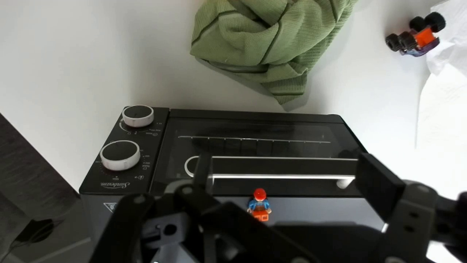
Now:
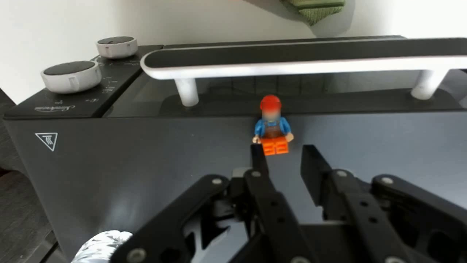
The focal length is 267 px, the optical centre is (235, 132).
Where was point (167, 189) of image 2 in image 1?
hidden
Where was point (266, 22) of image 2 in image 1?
[248, 95]
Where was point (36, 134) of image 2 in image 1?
[104, 203]
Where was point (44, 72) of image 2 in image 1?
[103, 155]
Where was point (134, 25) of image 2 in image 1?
[145, 89]
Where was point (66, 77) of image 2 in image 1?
[122, 162]
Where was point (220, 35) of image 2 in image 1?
[213, 102]
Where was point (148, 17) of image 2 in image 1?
[157, 85]
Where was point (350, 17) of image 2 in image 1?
[307, 97]
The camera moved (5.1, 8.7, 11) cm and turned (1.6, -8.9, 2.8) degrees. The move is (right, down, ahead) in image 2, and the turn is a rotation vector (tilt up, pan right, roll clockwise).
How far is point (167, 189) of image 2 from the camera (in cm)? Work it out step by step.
Same point in image 1: hidden, so can't triangulate
Depth by eye: about 20.5 cm
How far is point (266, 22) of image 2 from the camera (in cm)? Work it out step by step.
Same point in image 1: (248, 95)
Lens distortion: small
With the camera's turn undone = (248, 95) rotated by (-1.6, 8.9, -2.8) degrees = (288, 100)
Disparity in y = 100 - 22 = 78 px
Pixels from centre = 100 - 132 = -32 px
Depth = (focal length * move down - pixels from centre * move ahead) / disparity = (267 * 8.7 - (-32) * 11) / 78 = (2322.9 - (-352)) / 78 = 2674.9 / 78 = 34.3 cm
